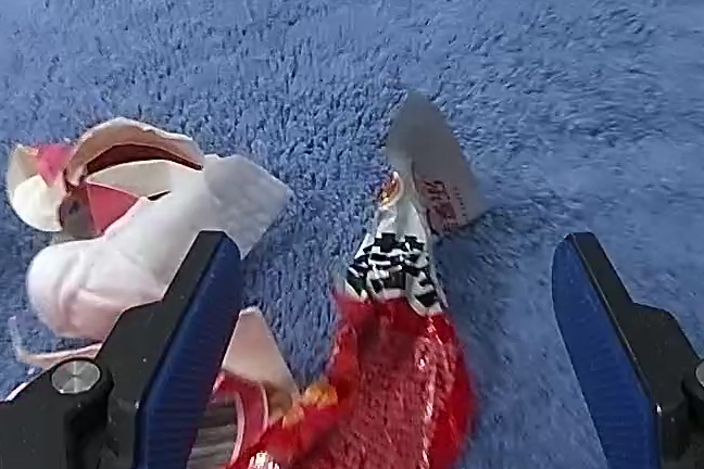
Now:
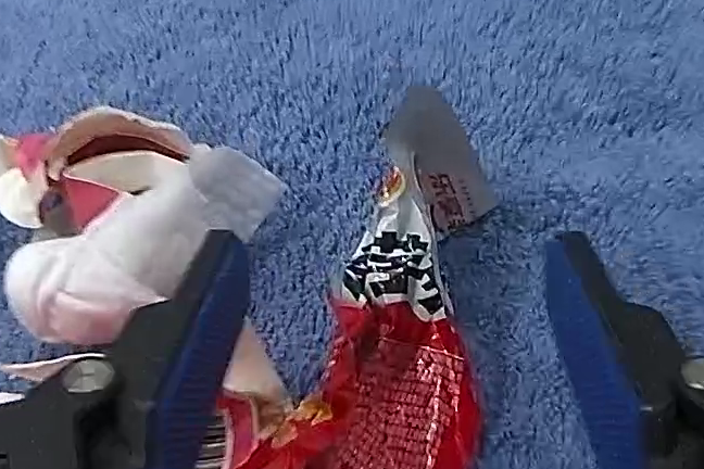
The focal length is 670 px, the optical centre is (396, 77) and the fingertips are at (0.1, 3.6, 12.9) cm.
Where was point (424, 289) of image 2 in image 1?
[420, 286]
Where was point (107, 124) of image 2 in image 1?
[122, 134]
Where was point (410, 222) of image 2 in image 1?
[407, 224]
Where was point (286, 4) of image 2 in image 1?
[290, 24]
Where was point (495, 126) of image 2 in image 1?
[487, 137]
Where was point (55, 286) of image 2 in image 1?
[77, 284]
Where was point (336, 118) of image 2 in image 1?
[338, 130]
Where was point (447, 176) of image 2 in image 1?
[441, 183]
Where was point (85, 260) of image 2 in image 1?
[104, 260]
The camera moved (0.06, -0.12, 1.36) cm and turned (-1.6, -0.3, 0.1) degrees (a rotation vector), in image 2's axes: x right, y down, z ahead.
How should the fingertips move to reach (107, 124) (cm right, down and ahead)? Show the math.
In image 1: (122, 134)
Lens distortion: too large to triangulate
Depth ≈ 16.9 cm
Right of the camera ≈ -7.8 cm
Down from the camera ≈ 1.3 cm
Offset = (right, down, depth) - fingertips = (-7.8, 1.3, 16.9) - (0.1, 3.6, 12.9) = (-7.9, -2.3, 4.0) cm
Between the fingers? no
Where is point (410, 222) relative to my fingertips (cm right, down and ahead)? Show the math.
In image 1: (407, 224)
Lens distortion: small
Without the rotation = (407, 224) rotated by (1.6, 0.3, -0.1) degrees = (411, 204)
Shift in y = 204 - 222 = -18 px
Pixels from centre = 204 - 77 = 127 px
Depth = (focal length · move down - pixels from centre · move ahead) / shift = (670 · (-0.12) - 127 · 1.36) / (-18) = (-80.4 - 172.72) / (-18) = -253.12 / (-18) = 14.1 cm
Right of the camera = (x - centre x) · depth / focal length = (410 - 396) · 14.1 / 670 = 0.3 cm
Down from the camera = (y - centre y) · depth / focal length = (222 - 77) · 14.1 / 670 = 3.1 cm
Offset = (right, down, depth) - fingertips = (0.3, 3.1, 14.1) - (0.1, 3.6, 12.9) = (0.2, -0.5, 1.2) cm
Between the fingers? maybe
